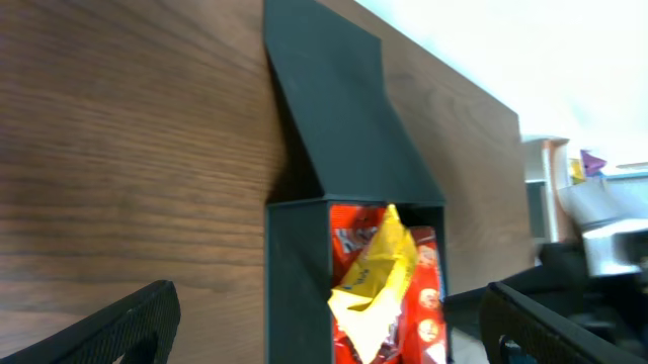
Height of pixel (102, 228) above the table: 0.0 cm
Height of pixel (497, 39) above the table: 9.4 cm
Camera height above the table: 26.0 cm
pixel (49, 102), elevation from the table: 0.0 cm
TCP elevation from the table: 18.8 cm
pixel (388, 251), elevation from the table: 10.3 cm
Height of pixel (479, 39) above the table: 7.3 cm
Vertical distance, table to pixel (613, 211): 24.4 cm
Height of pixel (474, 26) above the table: 8.1 cm
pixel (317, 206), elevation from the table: 6.8 cm
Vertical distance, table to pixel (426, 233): 8.6 cm
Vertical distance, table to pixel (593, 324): 22.7 cm
